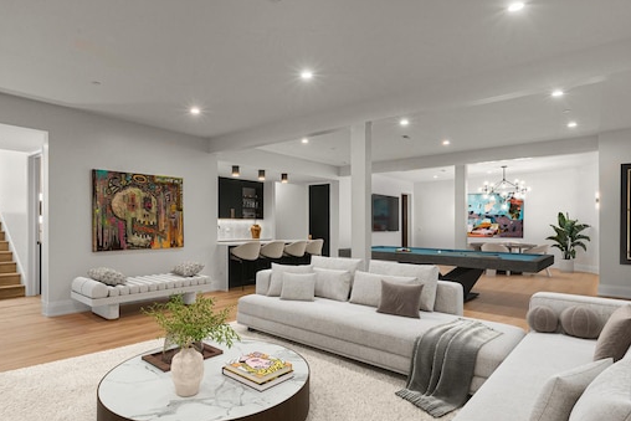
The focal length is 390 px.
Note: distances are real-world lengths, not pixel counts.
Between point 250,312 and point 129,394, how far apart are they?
7.03 ft

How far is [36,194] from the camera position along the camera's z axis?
648 cm

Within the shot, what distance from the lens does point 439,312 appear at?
12.2 ft

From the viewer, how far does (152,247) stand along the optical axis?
19.8 feet

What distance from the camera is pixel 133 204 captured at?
5823 mm

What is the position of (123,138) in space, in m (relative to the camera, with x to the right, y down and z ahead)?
(-2.86, -1.07, 5.77)

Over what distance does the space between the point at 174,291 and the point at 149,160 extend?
6.90 ft

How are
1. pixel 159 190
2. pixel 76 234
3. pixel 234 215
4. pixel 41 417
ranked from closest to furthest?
pixel 41 417
pixel 76 234
pixel 159 190
pixel 234 215

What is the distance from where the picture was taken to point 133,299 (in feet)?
16.4

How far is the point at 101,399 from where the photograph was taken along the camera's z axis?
2027mm

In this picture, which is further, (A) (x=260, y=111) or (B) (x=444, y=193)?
(B) (x=444, y=193)

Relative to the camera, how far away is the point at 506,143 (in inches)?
304

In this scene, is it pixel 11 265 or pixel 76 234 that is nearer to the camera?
pixel 76 234

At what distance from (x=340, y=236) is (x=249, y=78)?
6611 mm

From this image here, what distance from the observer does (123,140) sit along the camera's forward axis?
5.77 metres

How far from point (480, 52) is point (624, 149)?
4.50 m

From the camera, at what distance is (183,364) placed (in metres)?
2.07

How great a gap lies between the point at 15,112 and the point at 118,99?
1247mm

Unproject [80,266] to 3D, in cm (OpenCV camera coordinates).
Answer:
(-327, 78, 525)

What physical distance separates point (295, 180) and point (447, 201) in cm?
545

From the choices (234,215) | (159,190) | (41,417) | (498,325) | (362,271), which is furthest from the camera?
(234,215)

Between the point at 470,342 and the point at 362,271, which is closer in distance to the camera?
the point at 470,342

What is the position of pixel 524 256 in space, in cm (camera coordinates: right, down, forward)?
(322, 72, 623)
